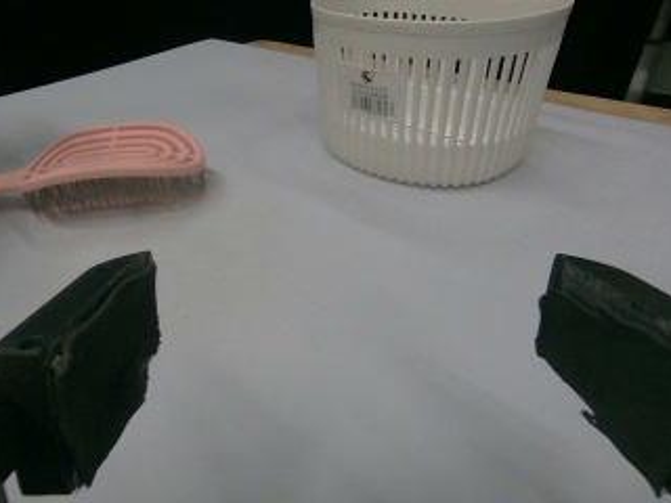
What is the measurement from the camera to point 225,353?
0.20m

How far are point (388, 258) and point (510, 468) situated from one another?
117mm

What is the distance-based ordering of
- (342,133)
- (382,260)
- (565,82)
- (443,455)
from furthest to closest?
1. (565,82)
2. (342,133)
3. (382,260)
4. (443,455)

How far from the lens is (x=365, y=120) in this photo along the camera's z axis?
0.955 ft

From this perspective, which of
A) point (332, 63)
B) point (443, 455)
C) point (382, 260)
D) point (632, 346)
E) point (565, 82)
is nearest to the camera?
point (632, 346)

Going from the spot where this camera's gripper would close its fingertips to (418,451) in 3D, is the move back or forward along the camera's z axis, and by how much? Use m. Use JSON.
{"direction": "forward", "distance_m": 0.047}

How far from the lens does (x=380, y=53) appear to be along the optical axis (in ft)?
0.84

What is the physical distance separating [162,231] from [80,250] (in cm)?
4.7

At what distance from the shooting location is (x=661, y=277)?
0.23m

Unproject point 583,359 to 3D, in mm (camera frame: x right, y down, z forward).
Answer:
(44, 19, 85)

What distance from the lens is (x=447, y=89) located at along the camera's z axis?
258 millimetres

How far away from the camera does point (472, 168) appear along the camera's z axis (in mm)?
293

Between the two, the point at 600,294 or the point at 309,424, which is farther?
the point at 309,424

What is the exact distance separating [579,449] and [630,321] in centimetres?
11.0

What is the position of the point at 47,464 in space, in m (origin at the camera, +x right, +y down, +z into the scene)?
(-0.040, 0.029, 0.060)

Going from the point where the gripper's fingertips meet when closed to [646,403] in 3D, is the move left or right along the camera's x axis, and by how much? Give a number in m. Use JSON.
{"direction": "right", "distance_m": 0.047}

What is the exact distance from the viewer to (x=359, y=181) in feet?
1.03

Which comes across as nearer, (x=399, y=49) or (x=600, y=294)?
(x=600, y=294)

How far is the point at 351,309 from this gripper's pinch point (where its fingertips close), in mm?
105

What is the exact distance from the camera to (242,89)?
18.70 inches

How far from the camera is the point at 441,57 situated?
0.809ft

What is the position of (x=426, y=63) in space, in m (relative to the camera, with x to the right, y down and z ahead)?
(0.049, -0.103, 0.253)

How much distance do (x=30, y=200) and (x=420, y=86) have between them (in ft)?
0.86

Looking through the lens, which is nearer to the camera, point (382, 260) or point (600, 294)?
point (600, 294)

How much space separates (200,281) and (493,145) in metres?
0.19

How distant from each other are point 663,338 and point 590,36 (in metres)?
1.76

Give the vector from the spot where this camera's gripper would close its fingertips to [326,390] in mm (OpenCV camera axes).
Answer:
(-4, 49, 67)
